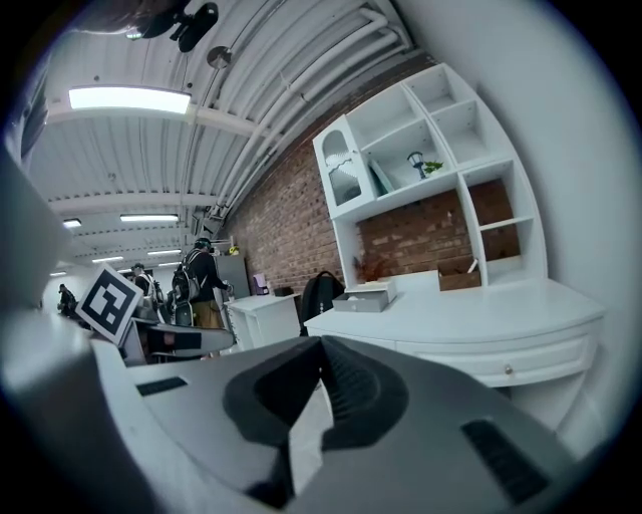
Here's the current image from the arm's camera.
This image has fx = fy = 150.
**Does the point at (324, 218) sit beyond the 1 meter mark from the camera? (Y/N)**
Y.

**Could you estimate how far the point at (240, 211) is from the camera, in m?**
I'd estimate 2.72 meters.

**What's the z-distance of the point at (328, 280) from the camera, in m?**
That's 1.02 meters.

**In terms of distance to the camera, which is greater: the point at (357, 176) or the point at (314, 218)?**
The point at (314, 218), it's more distant.

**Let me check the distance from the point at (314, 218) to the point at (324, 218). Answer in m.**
Straight line: 0.13 meters.

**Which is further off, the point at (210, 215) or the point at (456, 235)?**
The point at (210, 215) sits farther back.

